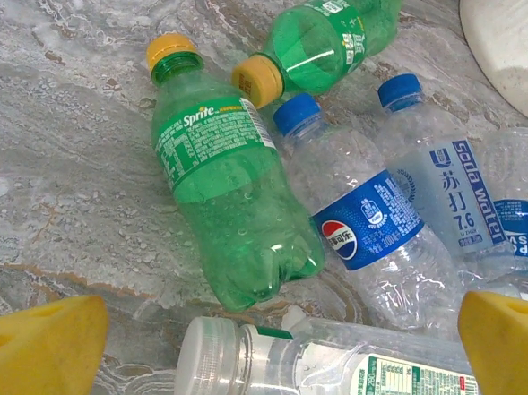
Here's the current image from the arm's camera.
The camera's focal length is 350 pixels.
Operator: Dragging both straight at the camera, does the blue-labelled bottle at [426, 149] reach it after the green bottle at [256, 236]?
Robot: yes
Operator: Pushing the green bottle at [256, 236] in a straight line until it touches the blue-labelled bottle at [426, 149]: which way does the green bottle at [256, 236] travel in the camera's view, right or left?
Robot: right
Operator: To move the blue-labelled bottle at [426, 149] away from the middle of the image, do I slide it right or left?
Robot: right
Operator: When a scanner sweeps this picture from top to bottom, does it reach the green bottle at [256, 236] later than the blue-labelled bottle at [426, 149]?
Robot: yes
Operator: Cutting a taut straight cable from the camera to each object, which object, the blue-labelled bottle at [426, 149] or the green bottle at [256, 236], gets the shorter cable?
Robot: the green bottle
